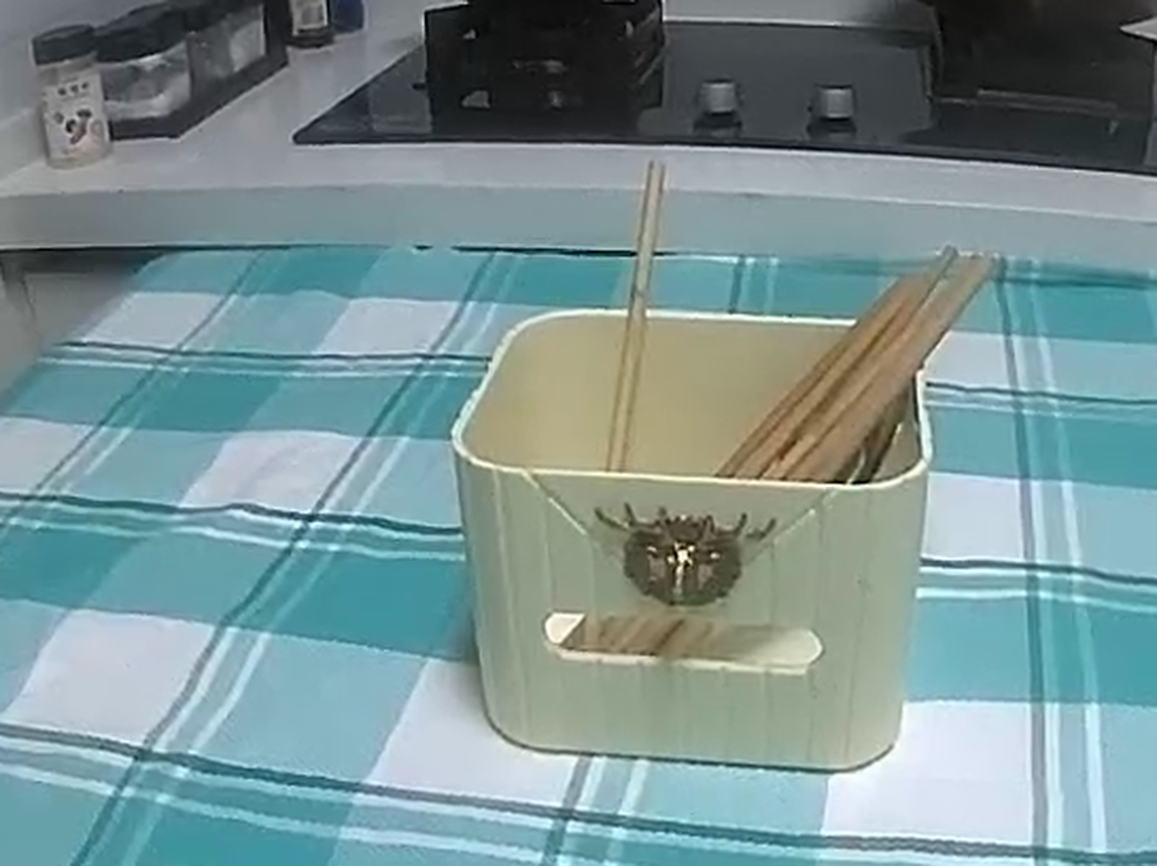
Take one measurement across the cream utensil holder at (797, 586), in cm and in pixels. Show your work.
True size: about 15.4 cm
Edges: (464, 520), (917, 551)
Apparent size = sqrt((917 - 464)^2 + (551 - 520)^2) = 454 px
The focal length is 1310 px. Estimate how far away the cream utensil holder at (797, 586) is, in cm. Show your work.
Distance from the camera = focal length * true size / apparent size = 1310 * 15.4 / 454 = 44.4 cm
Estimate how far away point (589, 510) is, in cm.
42.6
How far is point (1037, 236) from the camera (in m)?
0.84
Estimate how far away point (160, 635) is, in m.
0.54
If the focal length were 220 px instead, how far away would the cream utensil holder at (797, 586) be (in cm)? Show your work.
Distance from the camera = focal length * true size / apparent size = 220 * 15.4 / 454 = 7.5 cm
